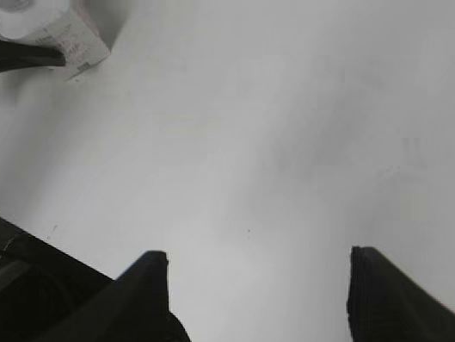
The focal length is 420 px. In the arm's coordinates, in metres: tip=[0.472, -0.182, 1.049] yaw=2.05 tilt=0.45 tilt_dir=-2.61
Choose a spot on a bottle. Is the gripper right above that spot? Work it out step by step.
Bottle: pixel (52, 29)
Going straight down, the gripper lands at: (262, 224)
Offset right in the picture ≈ -0.154 m
Offset up in the picture ≈ 0.150 m
Picture right, in the arm's axes = (cos(yaw), sin(yaw)) = (cos(2.05), sin(2.05)) = (-0.461, 0.887)
Picture up, in the arm's axes = (-sin(yaw), cos(yaw)) = (-0.887, -0.461)
Move = offset right × picture right + offset up × picture up = -0.154 × (-0.461, 0.887) + 0.150 × (-0.887, -0.461) = (-0.062, -0.206) m
New position = tip + move = (0.472, -0.182) + (-0.062, -0.206) = (0.410, -0.388) m
Length of the move = √((-0.062)² + (-0.206)²) = 0.215 m
Lined up (within 0.02 m)? 0.215 ≥ 0.02, so no
